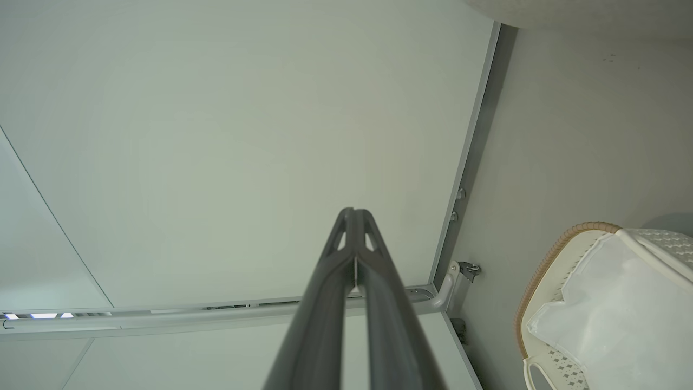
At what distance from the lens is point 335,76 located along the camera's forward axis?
62.2 cm

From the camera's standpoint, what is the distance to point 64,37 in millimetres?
522

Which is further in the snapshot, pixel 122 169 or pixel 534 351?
pixel 122 169

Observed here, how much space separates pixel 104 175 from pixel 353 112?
665 mm

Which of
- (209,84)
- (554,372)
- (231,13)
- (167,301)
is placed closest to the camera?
(554,372)

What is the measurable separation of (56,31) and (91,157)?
28.3 cm

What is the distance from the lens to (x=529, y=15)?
0.277 metres

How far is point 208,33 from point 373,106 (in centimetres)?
39.8

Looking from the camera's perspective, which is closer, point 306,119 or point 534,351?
point 534,351

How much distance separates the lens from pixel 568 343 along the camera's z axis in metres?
0.428

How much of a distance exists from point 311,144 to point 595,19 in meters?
0.571

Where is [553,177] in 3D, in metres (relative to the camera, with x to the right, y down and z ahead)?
(0.433, -0.034, 0.544)

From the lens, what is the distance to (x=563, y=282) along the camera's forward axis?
40.8 cm

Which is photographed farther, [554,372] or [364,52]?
[364,52]

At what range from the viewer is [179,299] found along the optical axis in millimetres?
938

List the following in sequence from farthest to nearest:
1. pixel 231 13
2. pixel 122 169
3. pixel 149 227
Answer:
pixel 149 227 > pixel 122 169 > pixel 231 13

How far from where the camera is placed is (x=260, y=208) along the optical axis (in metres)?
0.780

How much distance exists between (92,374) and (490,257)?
1.149 meters

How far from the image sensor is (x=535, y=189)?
59.2cm

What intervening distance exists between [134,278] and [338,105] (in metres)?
0.870

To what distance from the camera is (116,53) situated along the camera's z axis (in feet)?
1.809

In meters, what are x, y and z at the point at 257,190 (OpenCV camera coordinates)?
(-0.249, -0.007, 0.750)

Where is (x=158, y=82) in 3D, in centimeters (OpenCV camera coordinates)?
(-42.5, -25.2, 59.2)
